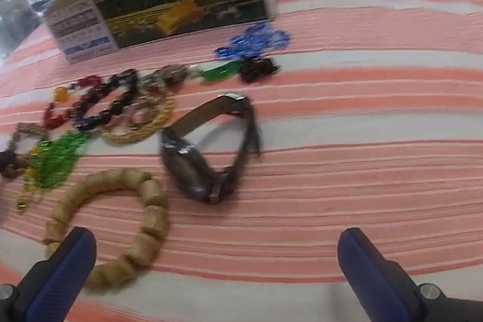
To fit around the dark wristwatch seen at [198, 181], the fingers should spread 6.0 cm.
